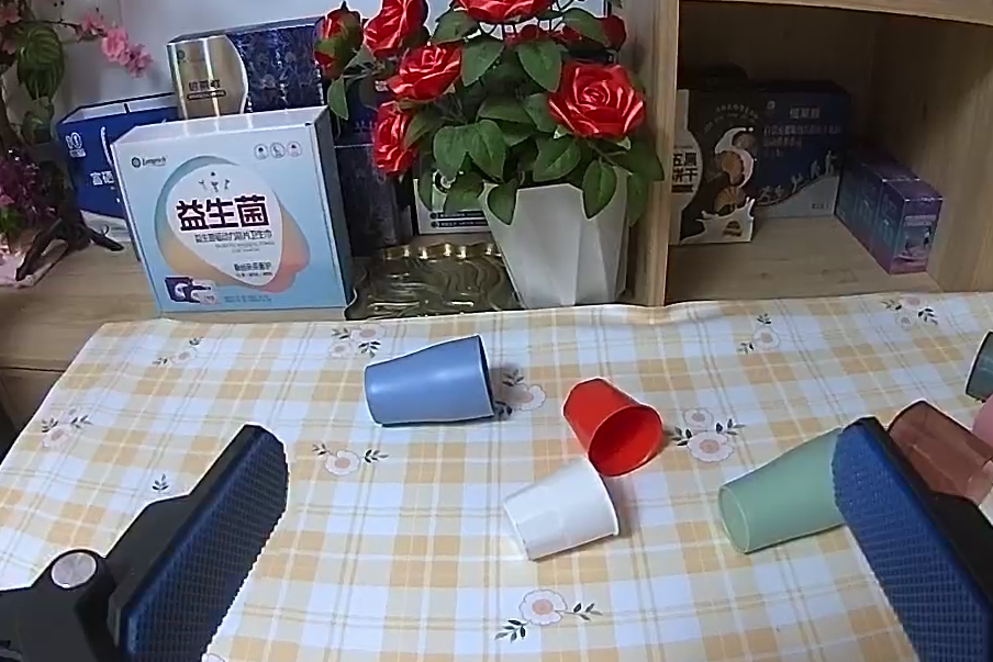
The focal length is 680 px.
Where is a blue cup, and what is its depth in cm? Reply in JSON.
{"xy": [441, 382], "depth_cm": 54.4}
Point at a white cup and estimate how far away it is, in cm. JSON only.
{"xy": [562, 511], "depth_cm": 43.0}
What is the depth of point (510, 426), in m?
0.576
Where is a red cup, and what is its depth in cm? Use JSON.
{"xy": [617, 432], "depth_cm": 53.7}
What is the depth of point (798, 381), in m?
0.618
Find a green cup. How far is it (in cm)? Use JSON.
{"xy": [782, 501], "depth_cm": 42.4}
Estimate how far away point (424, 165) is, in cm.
63.5
